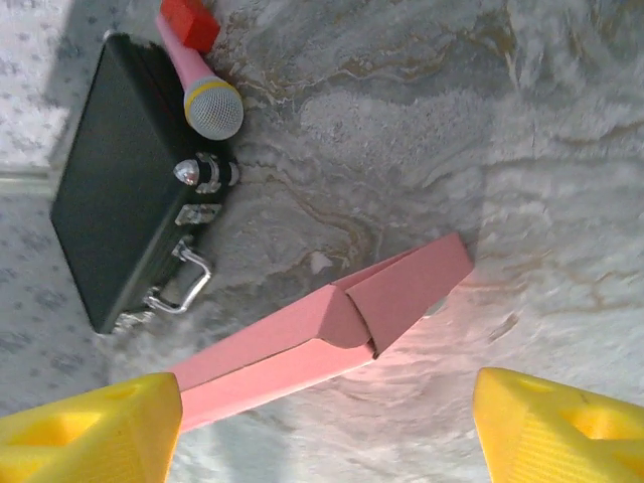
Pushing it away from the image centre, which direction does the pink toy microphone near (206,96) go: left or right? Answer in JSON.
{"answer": "left"}
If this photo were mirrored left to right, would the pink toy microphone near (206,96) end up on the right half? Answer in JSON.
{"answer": "yes"}
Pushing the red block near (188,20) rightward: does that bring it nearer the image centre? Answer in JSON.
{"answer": "yes"}
